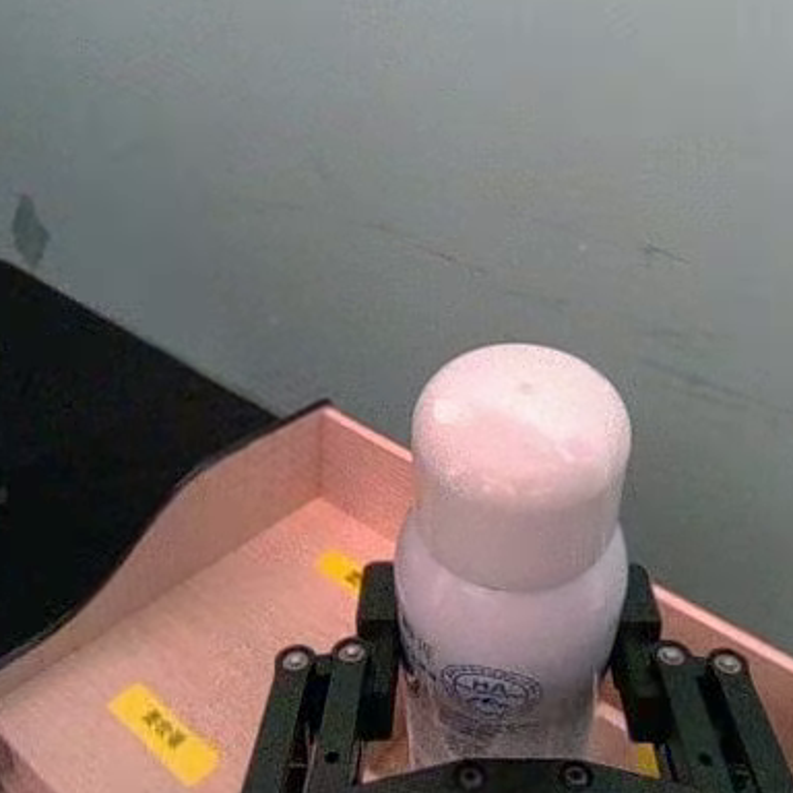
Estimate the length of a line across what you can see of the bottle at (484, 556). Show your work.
Actual size ≈ 3.8 cm
Opposite edges: (397, 554), (626, 560)
Size in pixels = √((626 − 397)² + (560 − 554)²) = 229 px
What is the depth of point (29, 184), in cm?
74.8
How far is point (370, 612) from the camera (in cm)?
14.6
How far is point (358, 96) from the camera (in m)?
0.479
